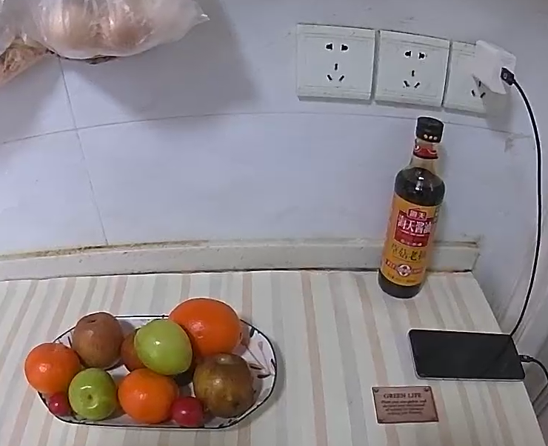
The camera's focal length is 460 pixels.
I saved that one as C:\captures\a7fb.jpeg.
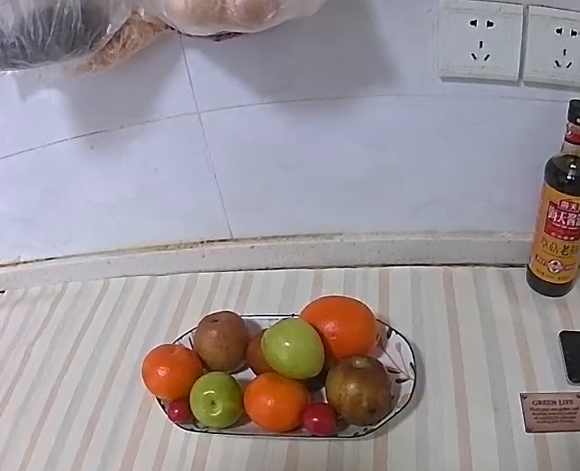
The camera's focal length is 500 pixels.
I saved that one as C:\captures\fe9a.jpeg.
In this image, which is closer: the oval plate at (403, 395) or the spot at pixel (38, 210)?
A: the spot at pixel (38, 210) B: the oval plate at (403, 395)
B
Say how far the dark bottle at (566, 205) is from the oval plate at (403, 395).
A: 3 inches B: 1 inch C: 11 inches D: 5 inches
C
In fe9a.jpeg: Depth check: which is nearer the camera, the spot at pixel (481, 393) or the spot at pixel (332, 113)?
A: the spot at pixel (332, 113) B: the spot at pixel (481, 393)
B
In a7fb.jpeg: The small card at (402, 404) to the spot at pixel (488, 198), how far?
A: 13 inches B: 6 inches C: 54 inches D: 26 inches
A
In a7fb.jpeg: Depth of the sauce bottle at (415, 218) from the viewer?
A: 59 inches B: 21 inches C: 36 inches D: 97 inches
B
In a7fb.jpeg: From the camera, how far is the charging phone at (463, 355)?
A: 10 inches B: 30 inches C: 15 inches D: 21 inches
D
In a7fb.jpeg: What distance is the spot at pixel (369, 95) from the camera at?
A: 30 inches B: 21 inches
B
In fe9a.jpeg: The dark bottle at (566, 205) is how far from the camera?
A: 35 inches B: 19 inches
B
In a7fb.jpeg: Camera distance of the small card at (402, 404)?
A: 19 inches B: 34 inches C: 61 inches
A
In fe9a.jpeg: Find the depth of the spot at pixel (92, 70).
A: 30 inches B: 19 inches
B
